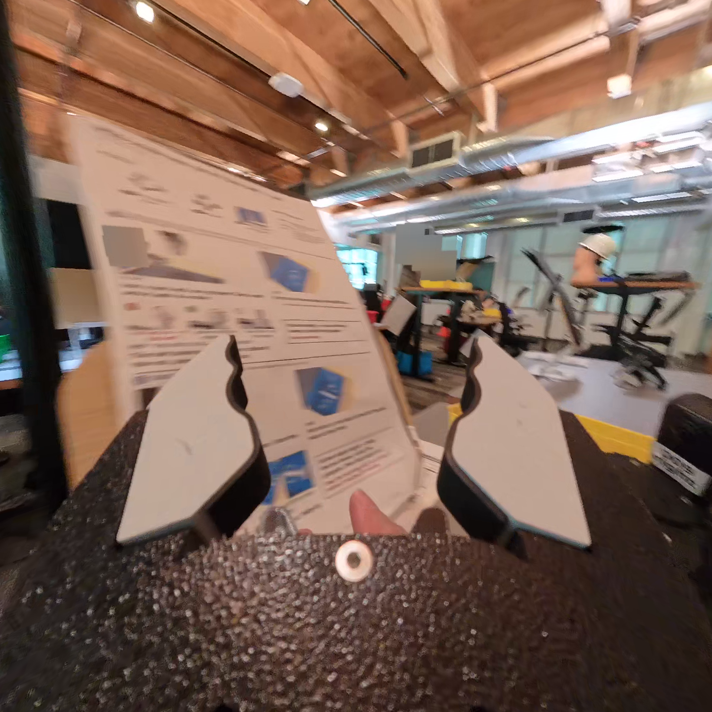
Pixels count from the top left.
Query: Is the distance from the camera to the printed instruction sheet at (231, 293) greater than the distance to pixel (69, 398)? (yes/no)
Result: Yes
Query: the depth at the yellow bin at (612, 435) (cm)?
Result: Approximately 55.9cm
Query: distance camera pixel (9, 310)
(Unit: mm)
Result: Approximately 401mm
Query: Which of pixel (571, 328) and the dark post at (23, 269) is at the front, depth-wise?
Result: The dark post at (23, 269)
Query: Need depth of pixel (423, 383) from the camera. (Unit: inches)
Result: Approximately 139.3in
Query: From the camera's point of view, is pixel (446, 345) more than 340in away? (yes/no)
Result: No
